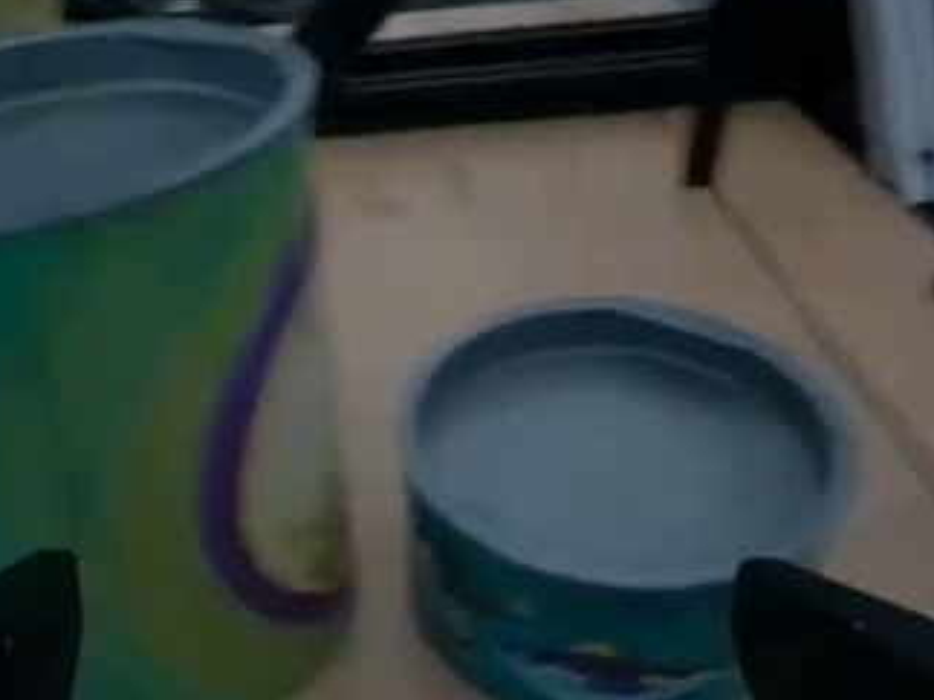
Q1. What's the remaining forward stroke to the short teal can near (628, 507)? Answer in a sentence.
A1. To be level with the short teal can near (628, 507), the gripper must still advance 2.1 cm.

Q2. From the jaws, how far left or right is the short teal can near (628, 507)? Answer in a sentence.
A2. The left/right gap between the gripper fingers and the short teal can near (628, 507) measures 2.9 cm right.

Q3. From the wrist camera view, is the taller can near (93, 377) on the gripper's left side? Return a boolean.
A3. true

